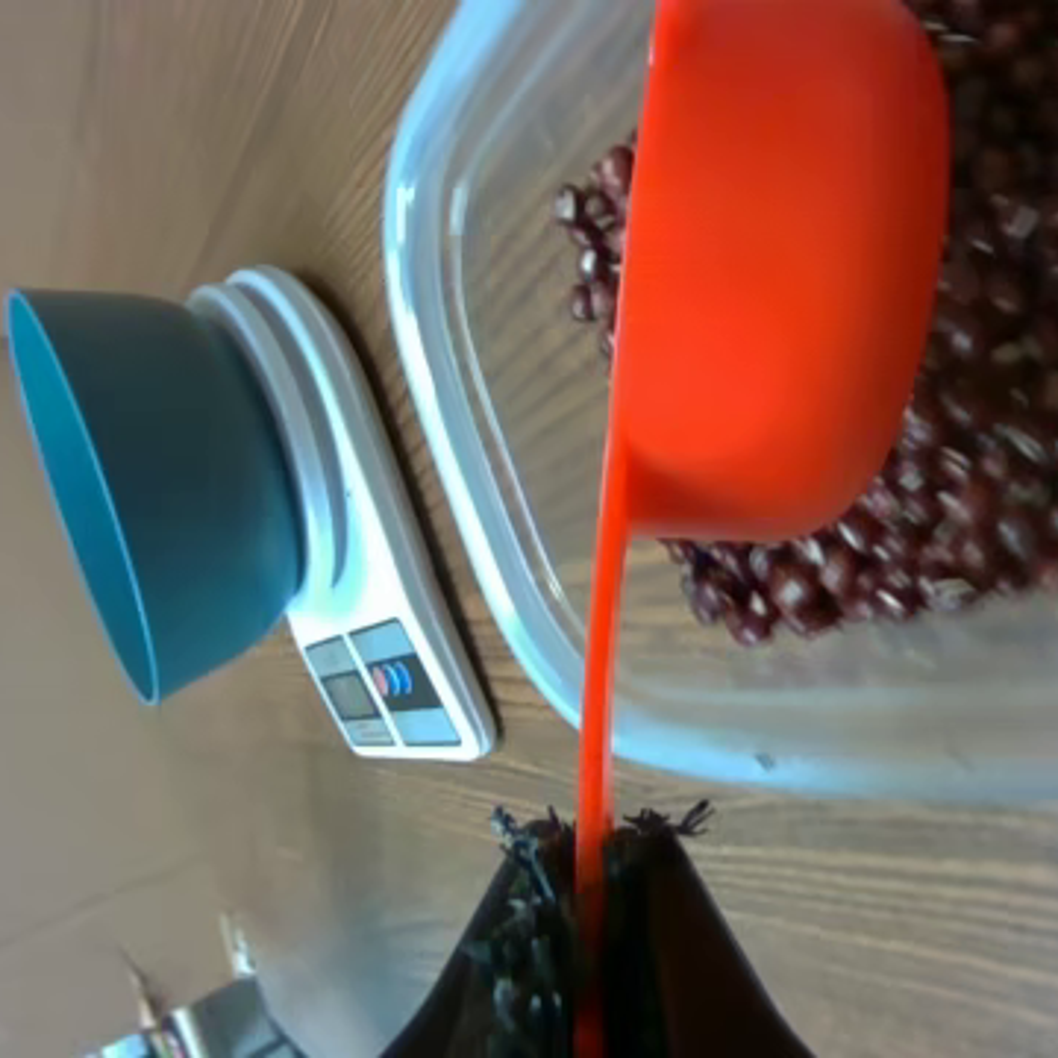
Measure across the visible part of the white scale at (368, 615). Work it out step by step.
Physical size ≈ 21.1 cm
Edge pixels: (239, 270), (423, 757)
Size in pixels = √((423 − 239)² + (757 − 270)²) = 521 px
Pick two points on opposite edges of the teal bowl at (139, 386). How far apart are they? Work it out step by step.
Physical size ≈ 13.9 cm
Edge pixels: (107, 294), (232, 658)
Size in pixels = √((232 − 107)² + (658 − 294)²) = 385 px
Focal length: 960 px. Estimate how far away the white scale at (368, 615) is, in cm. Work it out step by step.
Depth = focal length × physical size ÷ size in pixels = 960 × 21.1 ÷ 521 = 38.9 cm
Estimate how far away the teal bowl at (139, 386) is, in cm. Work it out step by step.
Depth = focal length × physical size ÷ size in pixels = 960 × 13.9 ÷ 385 = 34.7 cm
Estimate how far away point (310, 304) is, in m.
0.36
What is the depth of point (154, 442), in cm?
31.3
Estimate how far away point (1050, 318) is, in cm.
12.9
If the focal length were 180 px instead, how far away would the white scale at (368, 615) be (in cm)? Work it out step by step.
Depth = focal length × physical size ÷ size in pixels = 180 × 21.1 ÷ 521 = 7.3 cm
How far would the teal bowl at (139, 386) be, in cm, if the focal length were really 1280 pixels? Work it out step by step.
Depth = focal length × physical size ÷ size in pixels = 1280 × 13.9 ÷ 385 = 46.2 cm
